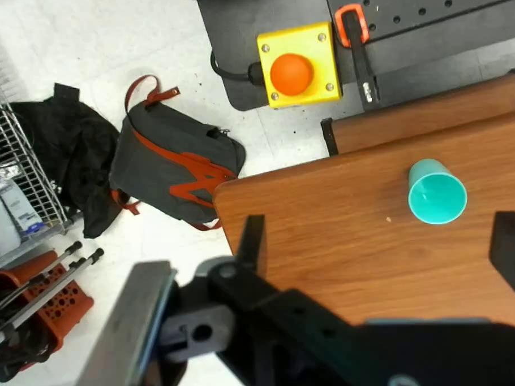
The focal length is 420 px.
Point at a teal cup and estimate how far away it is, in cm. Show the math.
Location: (438, 193)
Opposite edges: (409, 191), (466, 191)
Apparent span = 466 - 409 = 57 px
Real span ≈ 4.8 cm
Distance = focal length × real span / apparent span = 420 × 4.8 / 57 = 35.4 cm
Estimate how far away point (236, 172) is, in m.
1.19
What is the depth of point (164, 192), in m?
1.21
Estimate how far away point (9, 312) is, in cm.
114.2
